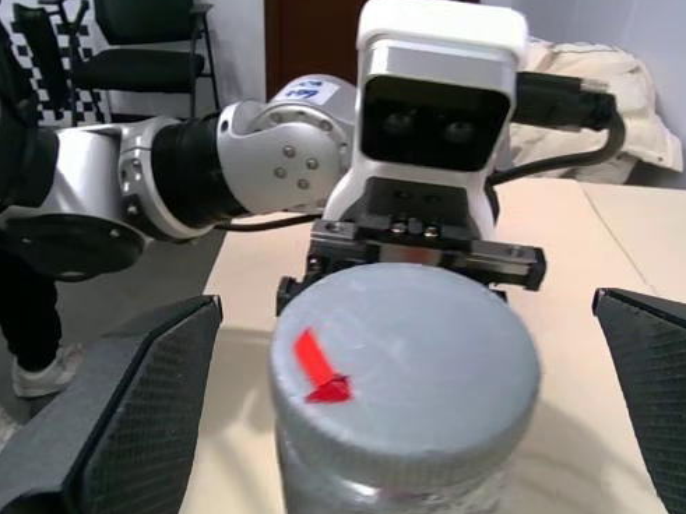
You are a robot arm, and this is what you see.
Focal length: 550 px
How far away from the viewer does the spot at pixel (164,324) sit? Roughly 8.3 cm
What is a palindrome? A palindrome is a word or phrase that reads the same forwards and backwards, such as "level".
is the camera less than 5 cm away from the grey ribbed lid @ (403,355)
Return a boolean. False
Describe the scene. A container with a grey lid stands close to the camera, between two dark gripper fingers at the edges of the view. Behind it, a white and black robot arm reaches over a pale tabletop. A dark chair, some pale fabric and part of a person's leg and shoe are visible in the background.
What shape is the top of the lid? Round and flat
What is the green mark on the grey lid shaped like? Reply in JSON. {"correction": "The mark on the grey lid is red, not green", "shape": "arrow-like"}
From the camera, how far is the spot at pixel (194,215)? Roughly 29.4 cm
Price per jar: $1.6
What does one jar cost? One jar costs $1.6.
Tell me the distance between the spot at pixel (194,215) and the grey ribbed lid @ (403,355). Roughly 21.9 cm
